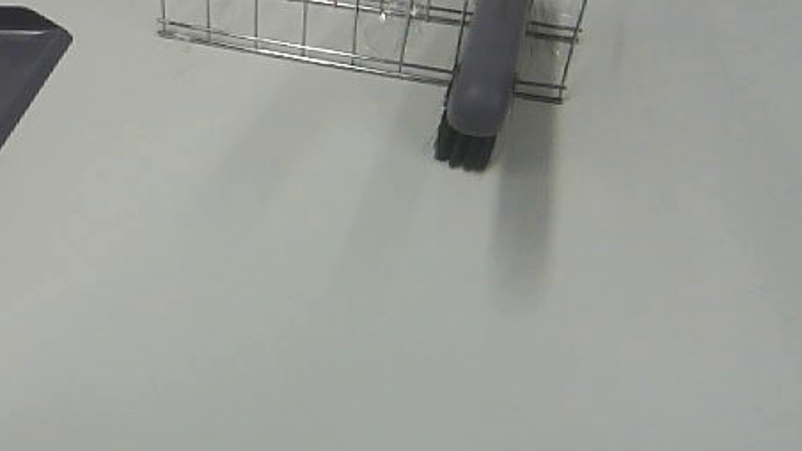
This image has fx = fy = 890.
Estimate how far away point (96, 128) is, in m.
0.582
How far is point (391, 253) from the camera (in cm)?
51.0
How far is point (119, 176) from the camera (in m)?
0.550
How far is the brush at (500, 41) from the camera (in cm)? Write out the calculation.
Actual span ≈ 3.1 cm
Opposite edges: (466, 33), (521, 47)
Span in the image = √((521 − 466)² + (47 − 33)²) = 57 px
Depth = focal length × actual span ÷ span in the image = 890 × 3.1 ÷ 57 = 48.4 cm
